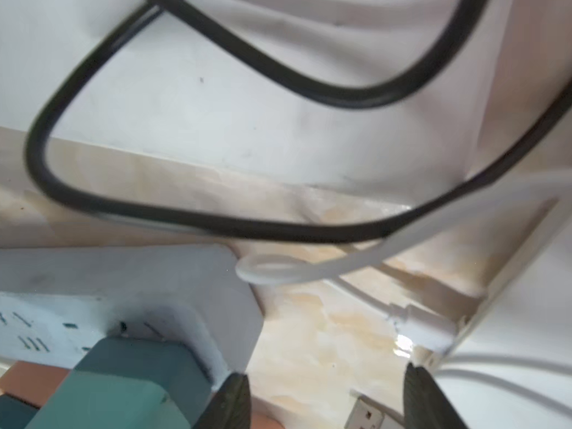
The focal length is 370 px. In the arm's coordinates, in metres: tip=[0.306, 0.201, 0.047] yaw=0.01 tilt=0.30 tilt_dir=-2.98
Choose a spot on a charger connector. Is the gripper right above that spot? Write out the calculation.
Charger connector: pixel (422, 332)
Going straight down, the gripper lands at: (358, 293)
Error right in the picture ≈ 0.022 m
Error up in the picture ≈ 0.001 m
Picture right, in the arm's axes = (cos(yaw), sin(yaw)) = (cos(0.01), sin(0.01)) = (1.000, 0.010)
Picture up, in the arm's axes = (-sin(yaw), cos(yaw)) = (-0.010, 1.000)
Move = error right × picture right + error up × picture up = 0.022 × (1.000, 0.010) + 0.001 × (-0.010, 1.000) = (0.022, 0.001) m
Goal = tip + move = (0.306, 0.201) + (0.022, 0.001) = (0.328, 0.202) m
Length of the move = √(0.022² + 0.001²) = 0.022 m
Lined up (within 0.02 m)? 0.022 ≥ 0.02, so no
